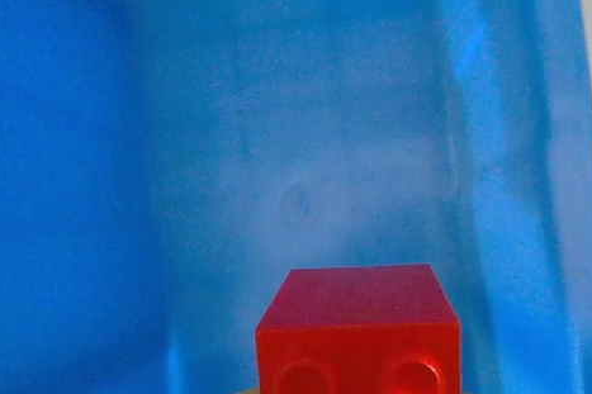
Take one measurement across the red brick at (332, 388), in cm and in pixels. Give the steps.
True span ≈ 3.1 cm
Opposite edges: (260, 391), (459, 384)
Span in the image = √((459 - 260)² + (391 - 384)²) = 199 px
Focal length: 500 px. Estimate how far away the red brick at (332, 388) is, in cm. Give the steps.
Depth = focal length × true span / span in the image = 500 × 3.1 / 199 = 7.8 cm
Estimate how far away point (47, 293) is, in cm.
13.3
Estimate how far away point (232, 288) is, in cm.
20.8
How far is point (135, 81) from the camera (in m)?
0.200
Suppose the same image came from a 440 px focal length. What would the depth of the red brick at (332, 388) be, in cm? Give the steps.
Depth = focal length × true span / span in the image = 440 × 3.1 / 199 = 6.9 cm
